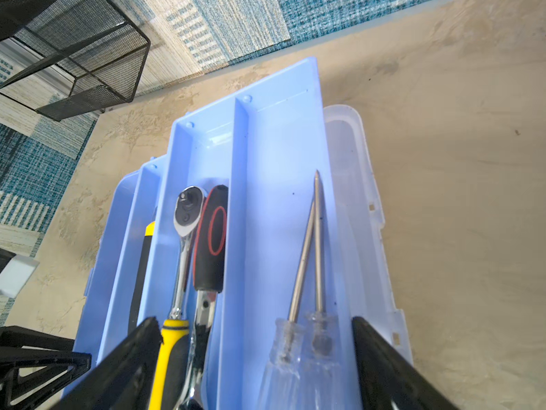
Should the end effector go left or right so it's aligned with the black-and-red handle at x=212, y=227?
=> It's left for the black-and-red handle at x=212, y=227.
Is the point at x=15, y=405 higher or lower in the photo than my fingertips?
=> In the photo, the point at x=15, y=405 appears lower than the fingertips.
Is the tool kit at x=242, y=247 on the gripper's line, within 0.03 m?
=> yes
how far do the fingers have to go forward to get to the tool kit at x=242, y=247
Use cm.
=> 6.8 cm or so.
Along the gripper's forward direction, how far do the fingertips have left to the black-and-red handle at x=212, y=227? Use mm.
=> Estimated 75 mm.
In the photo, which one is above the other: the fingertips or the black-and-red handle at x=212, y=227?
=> In the photo, the black-and-red handle at x=212, y=227 is above the fingertips.
